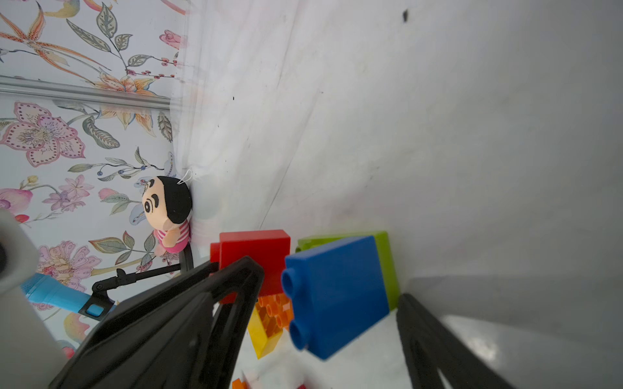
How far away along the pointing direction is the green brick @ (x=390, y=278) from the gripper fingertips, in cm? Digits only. 0.7
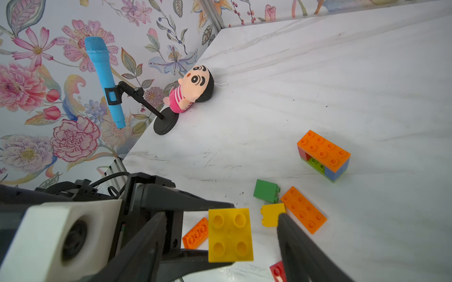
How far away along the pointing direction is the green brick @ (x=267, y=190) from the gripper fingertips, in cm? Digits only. 15.4
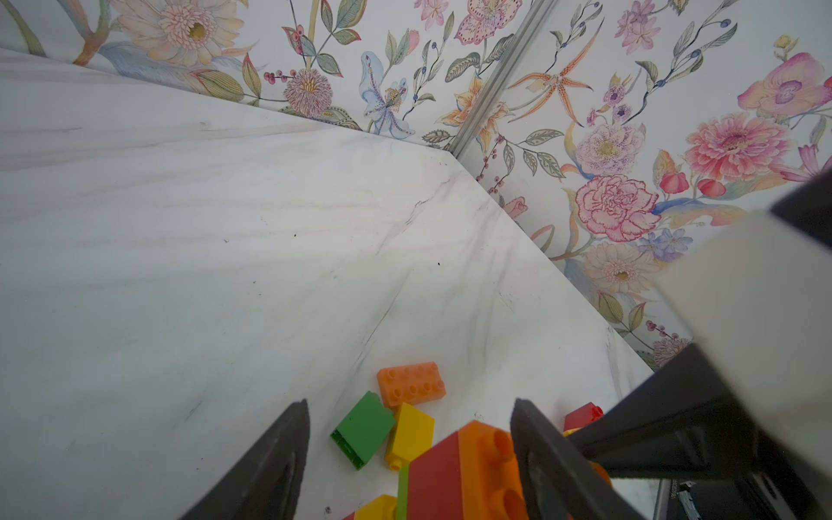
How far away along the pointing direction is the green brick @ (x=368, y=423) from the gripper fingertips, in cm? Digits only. 7.9
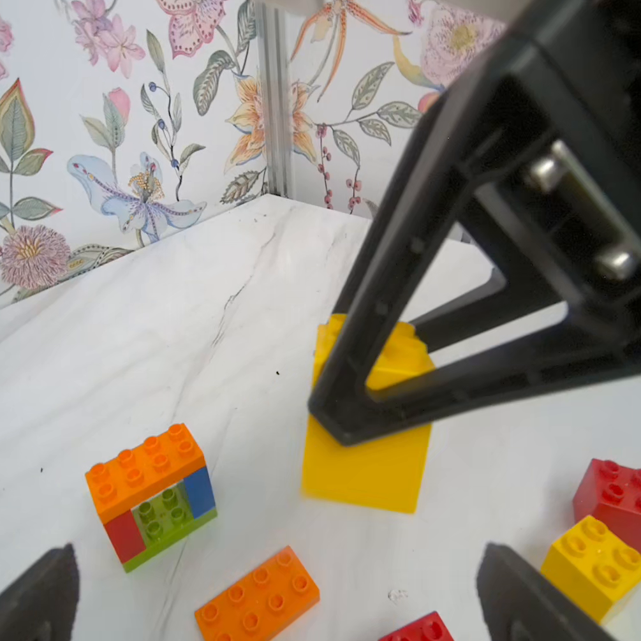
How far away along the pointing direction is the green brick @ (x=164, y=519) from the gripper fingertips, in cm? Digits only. 12.3
